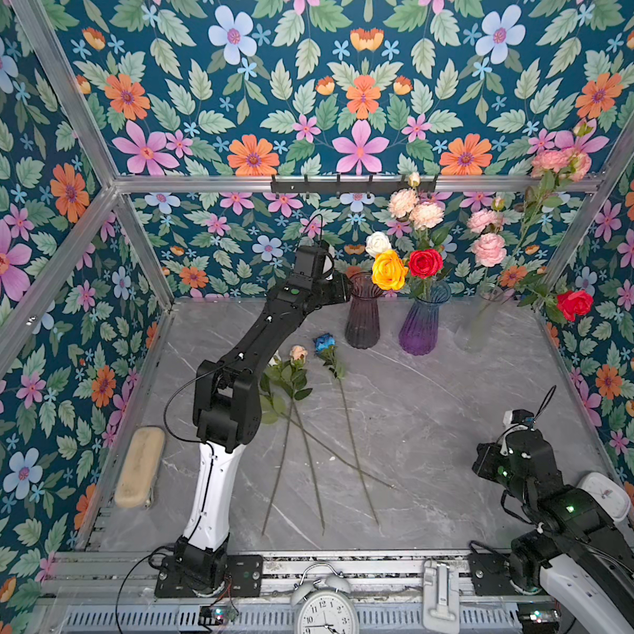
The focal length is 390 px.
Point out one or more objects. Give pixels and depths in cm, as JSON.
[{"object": "clear ribbed glass vase", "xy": [482, 322], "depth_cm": 102.7}, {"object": "red rose flower stem", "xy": [564, 307], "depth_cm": 71.4}, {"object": "orange rose flower stem", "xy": [389, 271], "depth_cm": 70.0}, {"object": "cream rose flower bunch", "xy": [408, 203], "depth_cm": 88.0}, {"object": "pink bud flower stem", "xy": [573, 160], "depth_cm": 85.8}, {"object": "pink carnation flower stem", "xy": [489, 245], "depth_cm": 87.4}]
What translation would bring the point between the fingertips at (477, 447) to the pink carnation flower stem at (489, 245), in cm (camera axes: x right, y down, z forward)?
4.5, -44.2, 4.8
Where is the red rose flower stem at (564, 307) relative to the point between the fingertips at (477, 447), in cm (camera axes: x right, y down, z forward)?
11.9, -29.0, -11.2
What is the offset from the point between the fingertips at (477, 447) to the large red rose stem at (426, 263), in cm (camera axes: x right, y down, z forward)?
-14.1, -36.7, -13.2
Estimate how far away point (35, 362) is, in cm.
73.7
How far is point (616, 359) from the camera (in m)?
0.93
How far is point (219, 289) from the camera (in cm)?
122.7
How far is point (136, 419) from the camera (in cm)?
99.9
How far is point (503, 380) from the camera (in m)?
1.04
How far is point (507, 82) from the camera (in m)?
0.78
